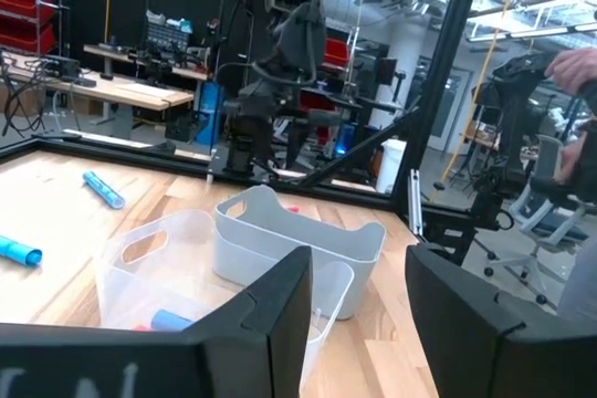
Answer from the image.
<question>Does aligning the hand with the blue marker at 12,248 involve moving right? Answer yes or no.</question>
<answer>no</answer>
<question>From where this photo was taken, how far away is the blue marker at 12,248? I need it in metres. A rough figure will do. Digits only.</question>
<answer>0.36</answer>
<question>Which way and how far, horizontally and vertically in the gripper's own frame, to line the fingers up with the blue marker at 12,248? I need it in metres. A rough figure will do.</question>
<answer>left: 0.33, then down: 0.11</answer>
